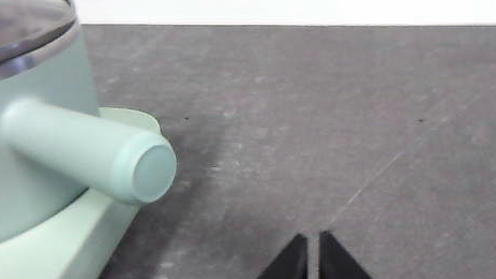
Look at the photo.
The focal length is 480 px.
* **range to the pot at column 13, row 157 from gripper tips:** 17.9 cm
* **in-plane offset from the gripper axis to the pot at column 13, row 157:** left 14.2 cm; down 2.2 cm
